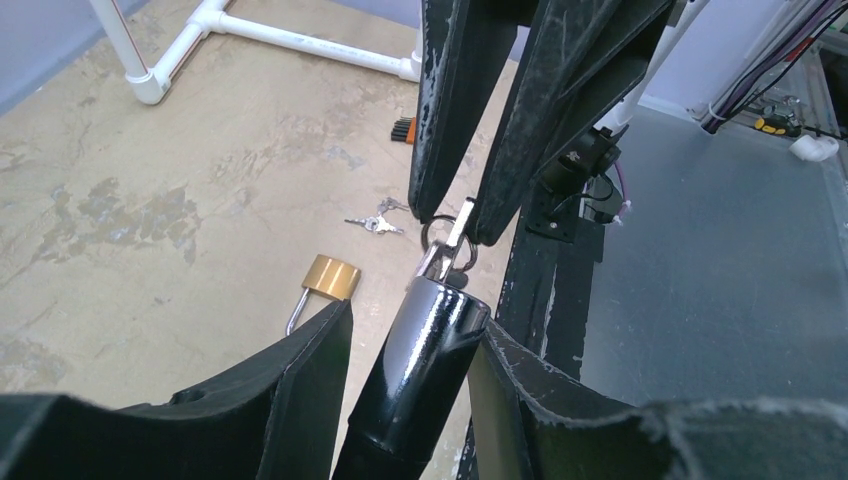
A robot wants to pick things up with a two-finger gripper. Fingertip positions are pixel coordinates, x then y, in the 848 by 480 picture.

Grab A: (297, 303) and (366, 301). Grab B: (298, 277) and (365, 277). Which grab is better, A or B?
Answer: B

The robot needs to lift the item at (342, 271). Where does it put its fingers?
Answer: [[301, 270], [361, 291]]

